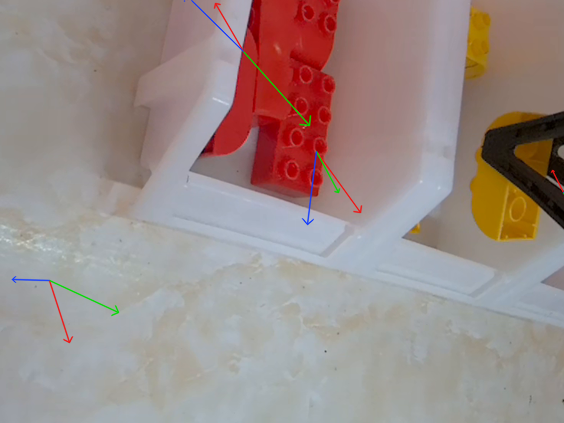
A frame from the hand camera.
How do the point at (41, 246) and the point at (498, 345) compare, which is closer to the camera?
the point at (41, 246)
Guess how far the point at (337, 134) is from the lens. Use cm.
28.8 cm
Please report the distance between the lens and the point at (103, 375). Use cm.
23.0 cm
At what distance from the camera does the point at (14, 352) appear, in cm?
20.5 cm
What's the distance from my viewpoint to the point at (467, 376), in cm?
39.7 cm
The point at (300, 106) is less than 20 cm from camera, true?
no
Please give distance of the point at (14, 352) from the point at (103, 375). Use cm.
4.2 cm
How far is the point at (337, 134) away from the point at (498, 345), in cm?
22.1 cm
